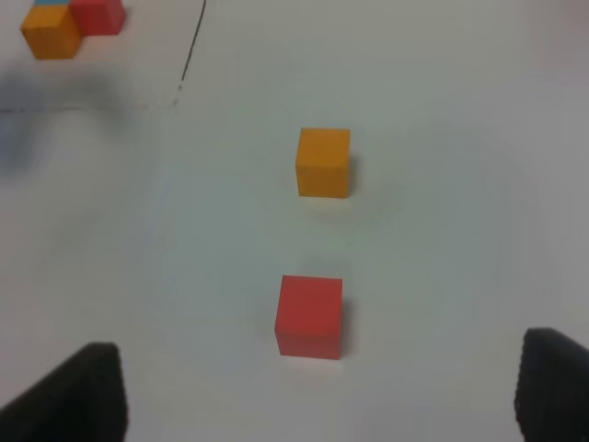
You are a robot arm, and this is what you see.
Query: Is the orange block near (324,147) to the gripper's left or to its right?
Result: Right, no doubt.
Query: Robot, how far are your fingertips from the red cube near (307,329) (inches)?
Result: 9.1 in, roughly.
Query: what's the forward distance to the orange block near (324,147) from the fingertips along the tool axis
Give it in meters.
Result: About 0.331 m.
